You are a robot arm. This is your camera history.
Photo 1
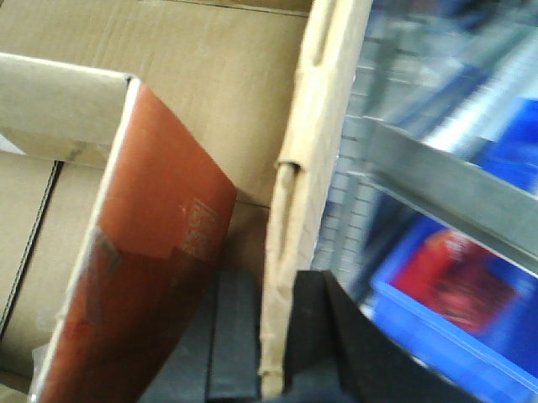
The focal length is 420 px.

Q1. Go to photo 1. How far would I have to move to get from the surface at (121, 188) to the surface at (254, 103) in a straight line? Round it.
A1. Roughly 0.19 metres.

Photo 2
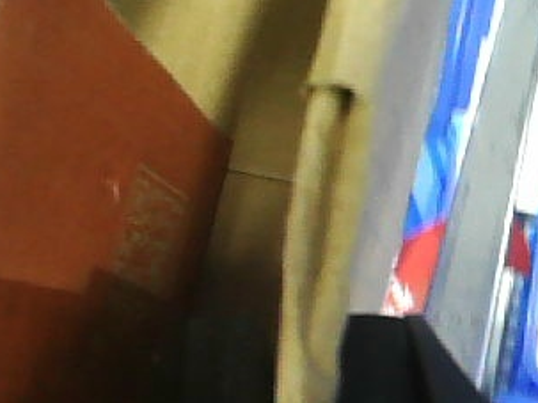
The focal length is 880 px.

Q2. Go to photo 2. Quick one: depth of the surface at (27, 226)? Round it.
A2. Roughly 0.14 metres.

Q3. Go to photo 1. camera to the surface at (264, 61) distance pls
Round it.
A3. Roughly 0.32 metres.

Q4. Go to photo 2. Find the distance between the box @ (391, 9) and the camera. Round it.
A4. Roughly 0.09 metres.

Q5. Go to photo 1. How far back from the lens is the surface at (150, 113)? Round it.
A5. Roughly 0.15 metres.

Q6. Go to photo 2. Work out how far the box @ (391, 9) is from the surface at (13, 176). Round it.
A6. Roughly 0.08 metres.

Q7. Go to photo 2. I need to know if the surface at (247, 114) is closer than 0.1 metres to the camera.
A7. Nope.

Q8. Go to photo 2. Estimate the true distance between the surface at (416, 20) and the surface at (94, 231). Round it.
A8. Roughly 0.08 metres.

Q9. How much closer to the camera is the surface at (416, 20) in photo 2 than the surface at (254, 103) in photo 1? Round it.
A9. 0.19 metres.

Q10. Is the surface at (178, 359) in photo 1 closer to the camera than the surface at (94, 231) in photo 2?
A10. Yep.

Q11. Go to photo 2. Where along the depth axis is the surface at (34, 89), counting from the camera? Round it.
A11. Roughly 0.14 metres.

